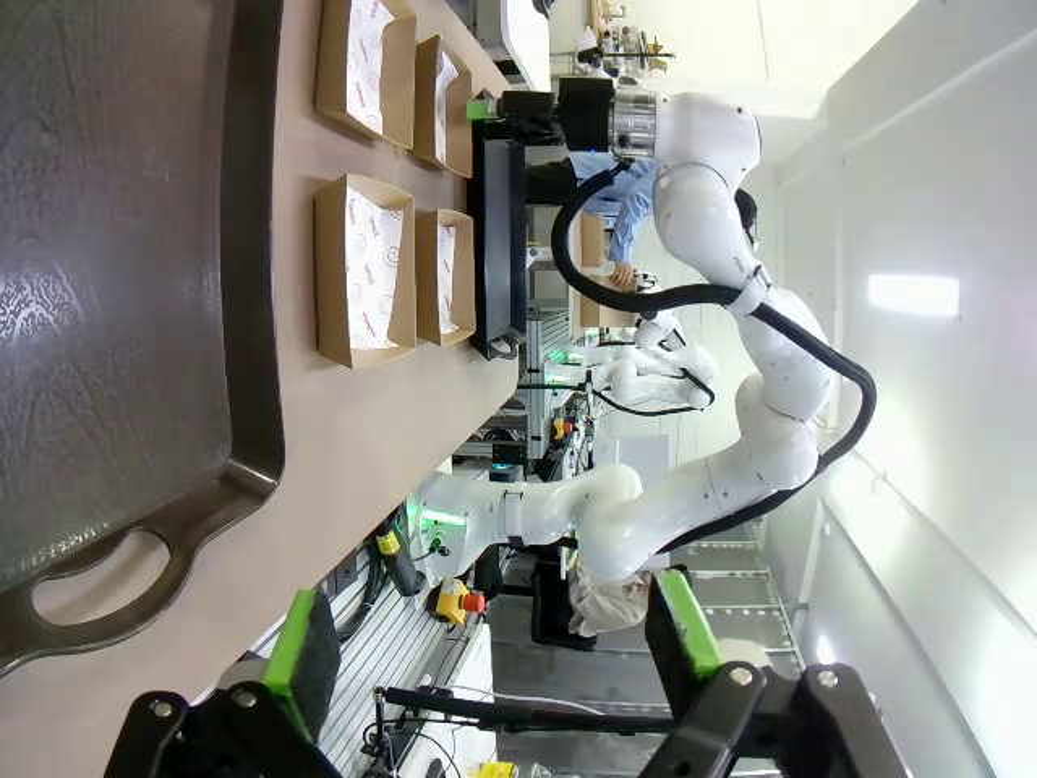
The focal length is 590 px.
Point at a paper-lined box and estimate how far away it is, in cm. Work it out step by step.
Pixel: (365, 230)
Endpoints: (363, 177), (367, 366)
Span in pixels = √((367 − 363)² + (366 − 177)²) = 189 px
True span ≈ 15.7 cm
Distance = focal length × true span ÷ span in pixels = 590 × 15.7 ÷ 189 = 49.0 cm
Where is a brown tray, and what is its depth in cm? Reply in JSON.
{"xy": [141, 393], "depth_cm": 25.1}
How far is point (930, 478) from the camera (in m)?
2.465
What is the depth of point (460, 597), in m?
1.127
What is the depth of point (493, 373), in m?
0.983
